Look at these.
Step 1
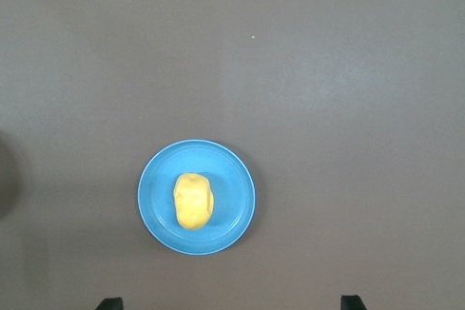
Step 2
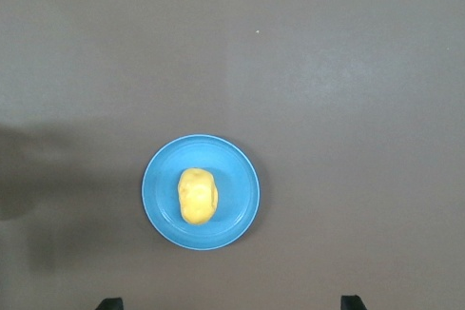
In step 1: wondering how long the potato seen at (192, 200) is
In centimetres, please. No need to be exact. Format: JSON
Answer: {"estimate_cm": 9}
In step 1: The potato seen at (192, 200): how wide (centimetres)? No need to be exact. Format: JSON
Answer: {"estimate_cm": 6}
